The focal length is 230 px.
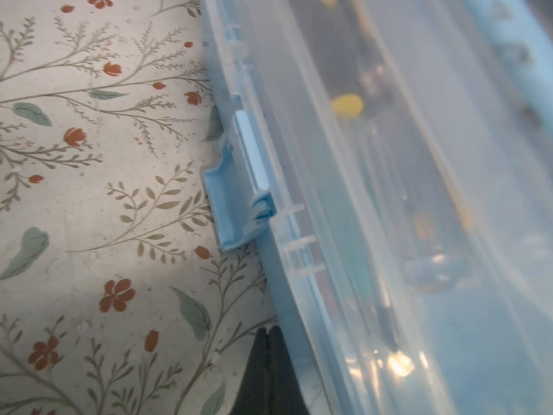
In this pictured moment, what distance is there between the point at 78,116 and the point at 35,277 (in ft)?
0.300

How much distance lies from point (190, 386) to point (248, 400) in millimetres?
81

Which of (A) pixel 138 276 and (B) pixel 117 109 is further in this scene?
(B) pixel 117 109

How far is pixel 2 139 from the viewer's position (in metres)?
0.127

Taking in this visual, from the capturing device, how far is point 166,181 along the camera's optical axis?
0.481ft

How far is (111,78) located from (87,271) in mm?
120

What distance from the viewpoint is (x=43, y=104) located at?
13.9 cm

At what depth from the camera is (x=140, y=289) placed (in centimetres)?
12.7

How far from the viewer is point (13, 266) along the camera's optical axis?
0.114 meters

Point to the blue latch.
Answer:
(241, 201)

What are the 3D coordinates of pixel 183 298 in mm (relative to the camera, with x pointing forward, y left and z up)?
(131, 54, -48)

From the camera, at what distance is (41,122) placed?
13.6 centimetres

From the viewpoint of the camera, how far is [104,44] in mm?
161

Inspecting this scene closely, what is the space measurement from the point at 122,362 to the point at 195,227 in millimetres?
74

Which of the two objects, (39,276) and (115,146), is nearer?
(39,276)

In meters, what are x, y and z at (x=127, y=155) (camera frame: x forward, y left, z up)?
(0.144, 0.095, 0.031)

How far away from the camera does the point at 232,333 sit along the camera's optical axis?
133mm
